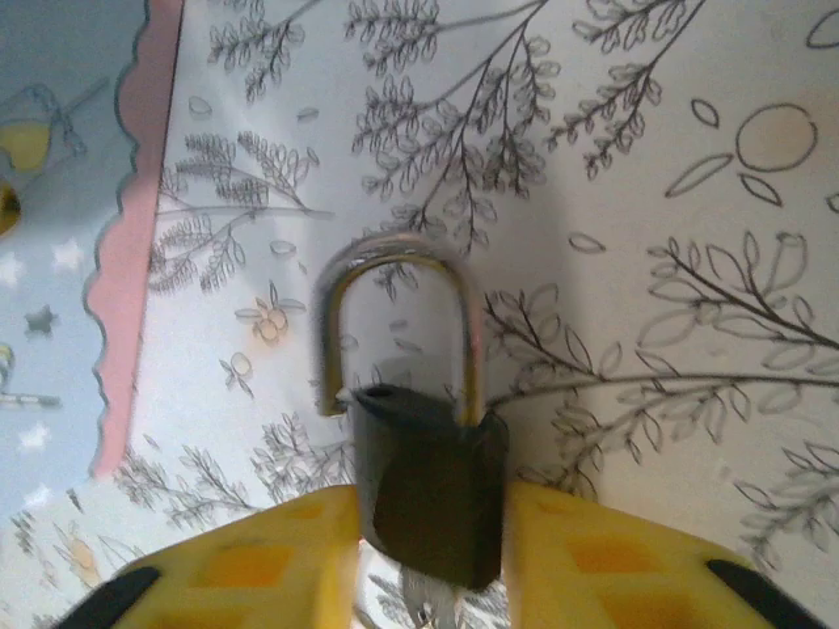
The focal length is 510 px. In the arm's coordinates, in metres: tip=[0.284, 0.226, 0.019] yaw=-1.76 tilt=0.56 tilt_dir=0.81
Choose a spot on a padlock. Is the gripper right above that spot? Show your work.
Padlock: at (429, 452)
Spot straight below the gripper: (429, 509)
Gap right in the picture ≈ 0.003 m
Gap up in the picture ≈ 0.015 m
Picture right, in the arm's axes = (cos(yaw), sin(yaw)) = (cos(-1.76), sin(-1.76)) = (-0.188, -0.982)
Picture up, in the arm's axes = (-sin(yaw), cos(yaw)) = (0.982, -0.188)
Move = gap right × picture right + gap up × picture up = 0.003 × (-0.188, -0.982) + 0.015 × (0.982, -0.188) = (0.014, -0.006) m
Target = tip + move = (0.284, 0.226) + (0.014, -0.006) = (0.298, 0.220) m
Distance to move = √(0.014² + (-0.006)²) = 0.015 m
Lined up (within 0.02 m)? 0.015 < 0.02, so yes
